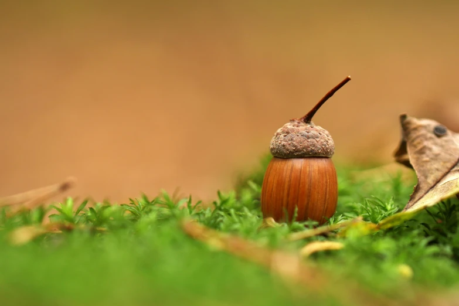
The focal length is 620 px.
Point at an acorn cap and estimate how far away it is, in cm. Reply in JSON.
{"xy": [305, 135], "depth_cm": 15.4}
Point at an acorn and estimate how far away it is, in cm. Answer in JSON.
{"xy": [302, 171], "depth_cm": 15.1}
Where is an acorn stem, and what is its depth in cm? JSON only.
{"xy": [323, 101], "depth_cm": 15.3}
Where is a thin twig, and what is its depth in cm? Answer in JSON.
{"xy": [321, 230], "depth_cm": 13.3}
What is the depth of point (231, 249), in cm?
11.6
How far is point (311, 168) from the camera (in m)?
0.151
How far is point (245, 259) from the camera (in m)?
0.113
